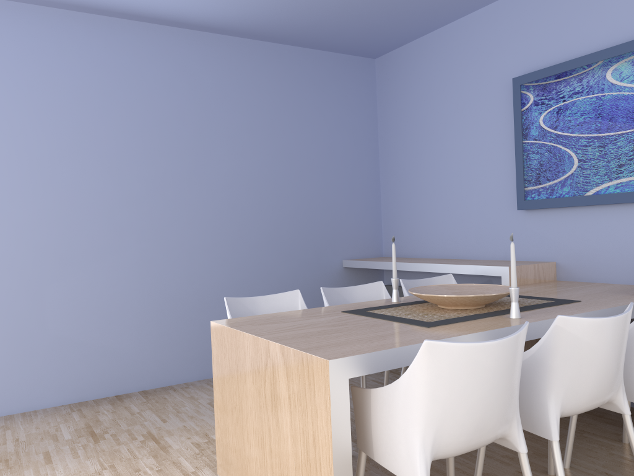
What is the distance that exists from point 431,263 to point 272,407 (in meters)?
2.24

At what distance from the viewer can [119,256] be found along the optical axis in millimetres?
3931

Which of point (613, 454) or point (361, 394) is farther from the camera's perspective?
point (613, 454)

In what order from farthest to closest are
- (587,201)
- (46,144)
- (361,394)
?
(46,144) → (587,201) → (361,394)

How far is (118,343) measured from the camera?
12.9 feet

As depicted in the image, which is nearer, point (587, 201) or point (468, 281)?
point (587, 201)

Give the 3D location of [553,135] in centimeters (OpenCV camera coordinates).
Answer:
(151, -65, 350)

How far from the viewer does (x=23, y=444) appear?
9.93ft

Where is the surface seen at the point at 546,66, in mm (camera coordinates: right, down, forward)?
(1507, -1129, 3608)

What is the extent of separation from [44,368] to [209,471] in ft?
5.66

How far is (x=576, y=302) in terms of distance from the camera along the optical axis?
2587 millimetres

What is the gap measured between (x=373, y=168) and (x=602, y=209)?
2211 mm

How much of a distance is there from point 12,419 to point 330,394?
2776mm

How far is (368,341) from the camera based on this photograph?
1897 mm

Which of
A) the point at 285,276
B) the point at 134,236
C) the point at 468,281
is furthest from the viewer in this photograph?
the point at 285,276

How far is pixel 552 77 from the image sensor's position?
3496mm

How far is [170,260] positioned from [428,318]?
240cm

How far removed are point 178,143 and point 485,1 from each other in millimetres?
2472

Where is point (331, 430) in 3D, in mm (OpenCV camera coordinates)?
(44, 575, 1642)

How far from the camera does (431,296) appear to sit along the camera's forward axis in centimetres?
245

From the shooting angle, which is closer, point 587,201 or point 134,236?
point 587,201

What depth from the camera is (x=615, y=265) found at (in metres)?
3.27

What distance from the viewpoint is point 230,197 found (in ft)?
14.4
